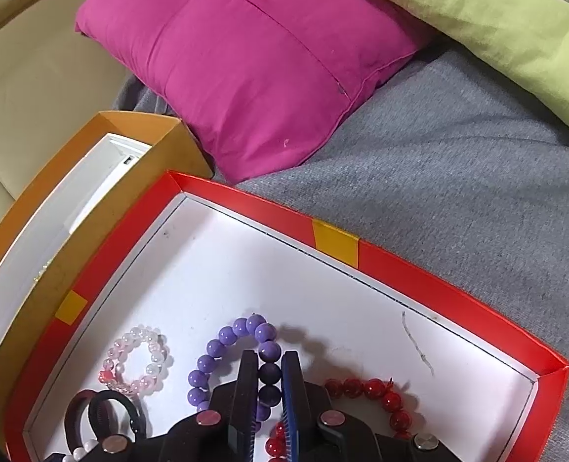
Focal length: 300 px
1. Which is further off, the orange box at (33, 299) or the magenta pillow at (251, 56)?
The magenta pillow is further.
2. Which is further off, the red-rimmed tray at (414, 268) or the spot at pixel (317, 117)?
The spot at pixel (317, 117) is further.
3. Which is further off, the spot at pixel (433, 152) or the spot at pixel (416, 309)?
The spot at pixel (433, 152) is further.
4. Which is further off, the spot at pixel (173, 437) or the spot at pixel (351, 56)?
The spot at pixel (351, 56) is further.
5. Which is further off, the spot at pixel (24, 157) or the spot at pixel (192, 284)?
The spot at pixel (24, 157) is further.
